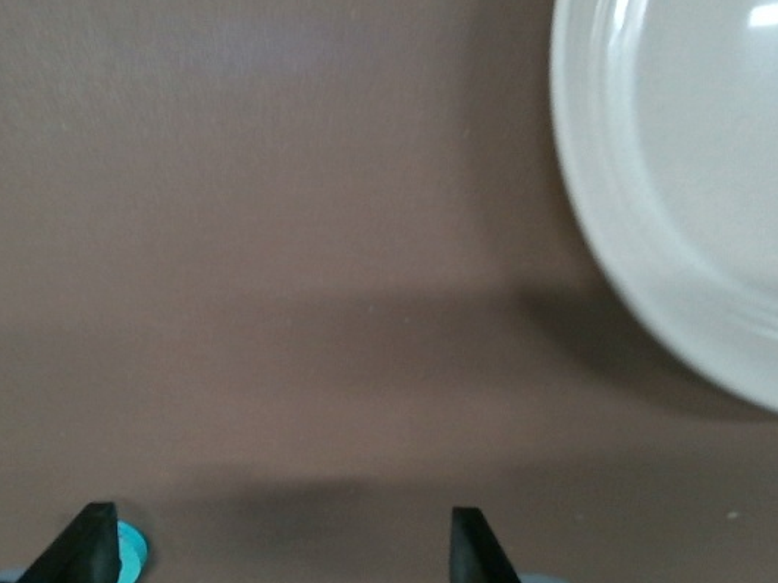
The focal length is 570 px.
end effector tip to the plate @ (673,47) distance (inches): 7
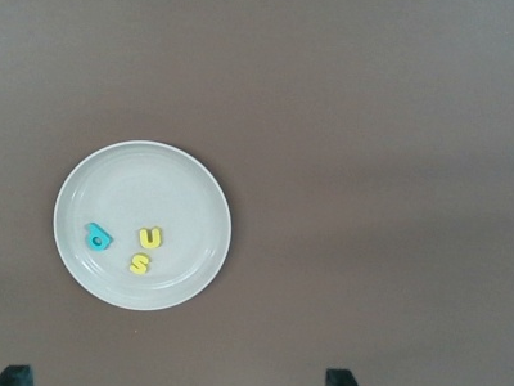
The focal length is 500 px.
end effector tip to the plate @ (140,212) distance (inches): 16
